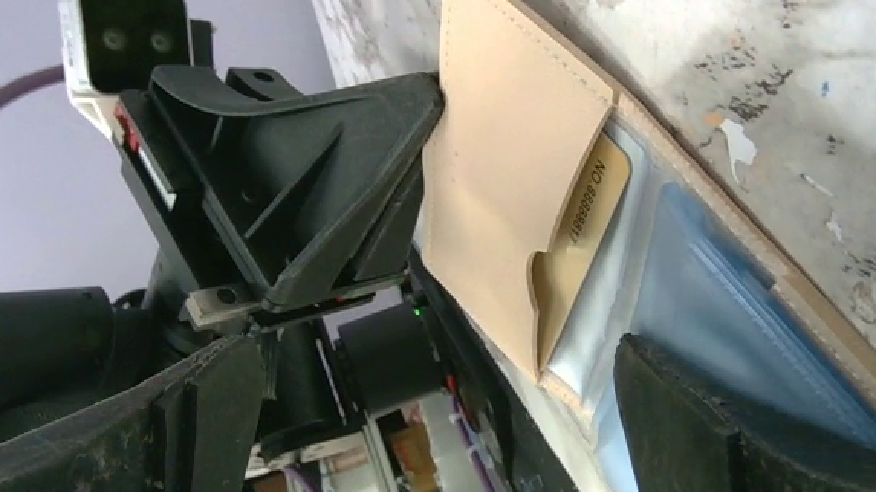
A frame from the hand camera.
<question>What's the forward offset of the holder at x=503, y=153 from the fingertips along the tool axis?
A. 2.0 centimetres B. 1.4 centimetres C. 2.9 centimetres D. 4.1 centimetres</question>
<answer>D</answer>
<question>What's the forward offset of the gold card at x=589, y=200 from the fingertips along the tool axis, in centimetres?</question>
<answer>2.1 centimetres</answer>
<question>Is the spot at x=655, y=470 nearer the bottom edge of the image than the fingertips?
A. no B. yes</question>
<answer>B</answer>
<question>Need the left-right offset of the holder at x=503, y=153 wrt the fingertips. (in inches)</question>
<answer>0.6 inches right</answer>
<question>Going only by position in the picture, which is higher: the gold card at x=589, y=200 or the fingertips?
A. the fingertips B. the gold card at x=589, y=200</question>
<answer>B</answer>
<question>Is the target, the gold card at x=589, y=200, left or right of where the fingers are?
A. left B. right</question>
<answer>B</answer>
